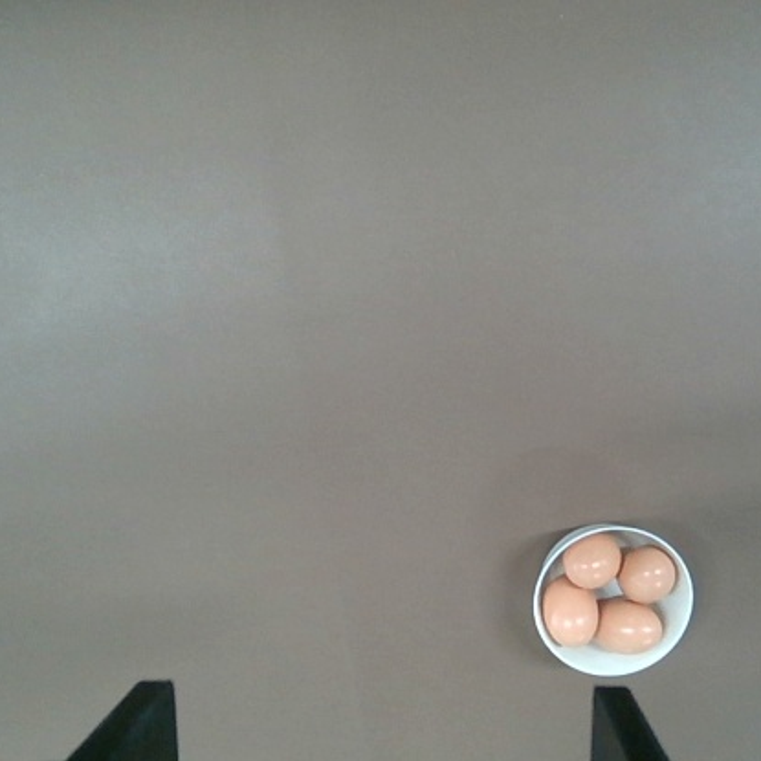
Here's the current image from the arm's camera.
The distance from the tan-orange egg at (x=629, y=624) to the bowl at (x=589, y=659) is 4.9 cm.
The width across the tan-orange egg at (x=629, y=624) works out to 4.7 cm.
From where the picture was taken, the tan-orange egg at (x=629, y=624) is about 50.2 cm away.
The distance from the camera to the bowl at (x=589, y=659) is 53.0 cm.
